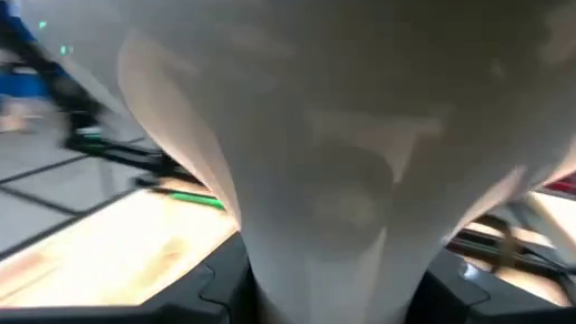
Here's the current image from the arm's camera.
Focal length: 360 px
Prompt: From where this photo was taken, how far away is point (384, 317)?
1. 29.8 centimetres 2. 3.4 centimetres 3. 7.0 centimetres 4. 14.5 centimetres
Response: 3

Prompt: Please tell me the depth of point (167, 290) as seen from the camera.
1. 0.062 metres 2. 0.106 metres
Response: 1

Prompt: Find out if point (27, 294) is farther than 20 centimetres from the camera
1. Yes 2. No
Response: 1

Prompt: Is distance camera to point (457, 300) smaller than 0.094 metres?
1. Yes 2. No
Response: 1

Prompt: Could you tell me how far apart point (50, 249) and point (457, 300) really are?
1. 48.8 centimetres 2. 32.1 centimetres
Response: 1

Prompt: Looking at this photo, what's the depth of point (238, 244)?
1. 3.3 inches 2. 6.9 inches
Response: 1

